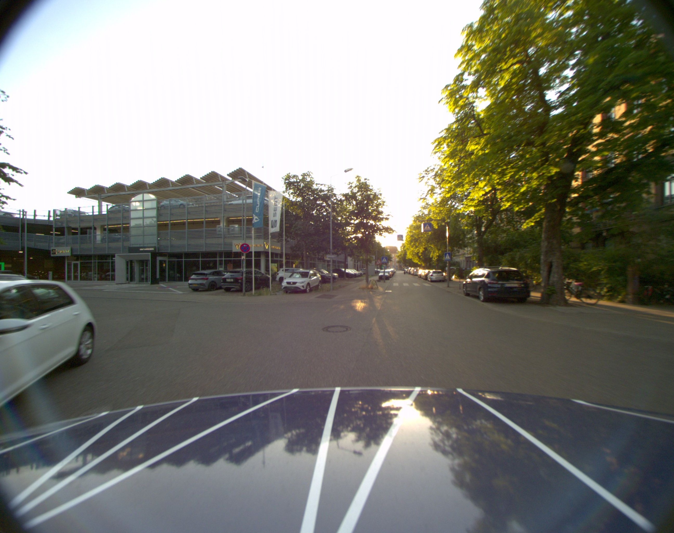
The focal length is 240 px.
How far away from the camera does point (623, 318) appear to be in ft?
25.9

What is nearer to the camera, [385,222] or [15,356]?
[15,356]

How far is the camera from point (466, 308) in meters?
10.1

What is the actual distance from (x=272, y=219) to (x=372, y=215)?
7.15 m

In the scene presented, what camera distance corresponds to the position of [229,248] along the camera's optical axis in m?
22.9

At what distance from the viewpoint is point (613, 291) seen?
1055 cm

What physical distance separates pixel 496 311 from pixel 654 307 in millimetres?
6215

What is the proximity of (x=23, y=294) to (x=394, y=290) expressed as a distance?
1845cm

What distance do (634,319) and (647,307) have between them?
3.10 meters

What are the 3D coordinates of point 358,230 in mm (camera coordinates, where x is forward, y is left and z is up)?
(20682, -1751, 3319)

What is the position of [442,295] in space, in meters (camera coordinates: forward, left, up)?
(15.71, -6.89, -1.74)

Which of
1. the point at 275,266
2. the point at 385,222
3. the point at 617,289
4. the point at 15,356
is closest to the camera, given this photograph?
the point at 15,356

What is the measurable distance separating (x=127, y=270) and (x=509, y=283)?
32.5m

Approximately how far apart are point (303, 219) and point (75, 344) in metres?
17.4

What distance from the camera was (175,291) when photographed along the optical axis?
60.2ft

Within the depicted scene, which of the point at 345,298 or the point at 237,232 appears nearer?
the point at 345,298

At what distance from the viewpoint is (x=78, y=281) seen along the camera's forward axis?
28.0m

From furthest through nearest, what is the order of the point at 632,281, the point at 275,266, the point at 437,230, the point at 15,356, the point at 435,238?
the point at 435,238 > the point at 437,230 > the point at 275,266 > the point at 632,281 > the point at 15,356

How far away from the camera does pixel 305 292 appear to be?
15.2 m

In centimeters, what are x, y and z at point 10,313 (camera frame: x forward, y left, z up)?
(273, 378, -51)

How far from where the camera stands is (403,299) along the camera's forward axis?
13205 mm

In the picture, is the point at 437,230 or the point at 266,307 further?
the point at 437,230

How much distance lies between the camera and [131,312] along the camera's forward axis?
31.3 ft
